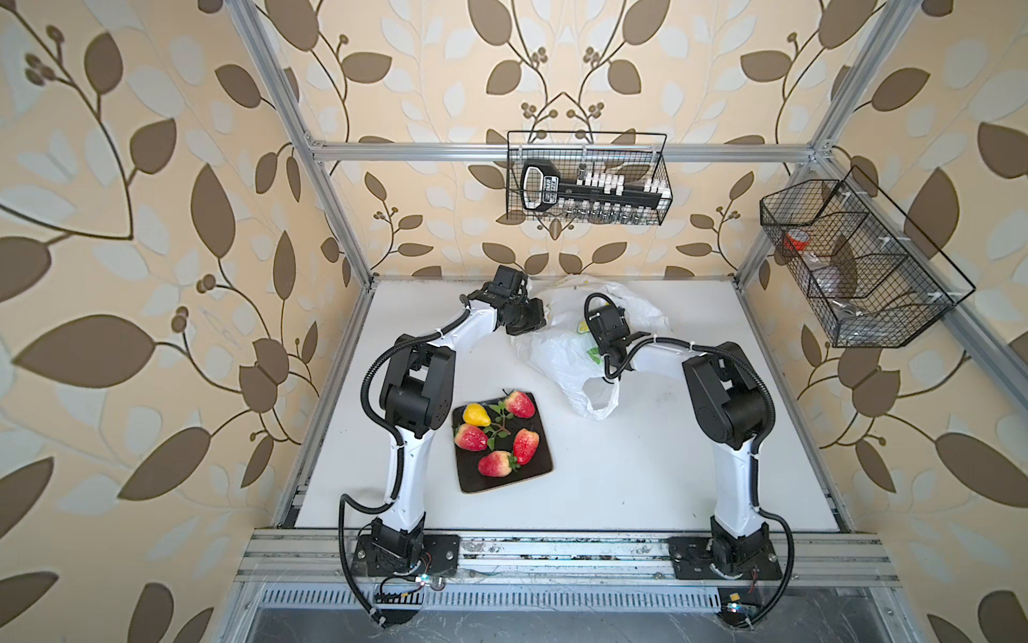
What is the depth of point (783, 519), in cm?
68.3
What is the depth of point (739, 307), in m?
1.165
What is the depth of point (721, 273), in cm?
125.6
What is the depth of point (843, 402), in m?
0.877
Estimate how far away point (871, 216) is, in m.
0.755
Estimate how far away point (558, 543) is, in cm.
77.1
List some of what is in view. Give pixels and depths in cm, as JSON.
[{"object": "side wire basket", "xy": [872, 280], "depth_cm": 73.9}, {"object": "back wire basket", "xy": [545, 186], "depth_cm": 85.6}]
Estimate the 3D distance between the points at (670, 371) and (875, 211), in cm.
54.3
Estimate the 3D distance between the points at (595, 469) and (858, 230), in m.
0.723
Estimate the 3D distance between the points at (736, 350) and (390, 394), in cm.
52.0
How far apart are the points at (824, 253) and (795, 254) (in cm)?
6.1
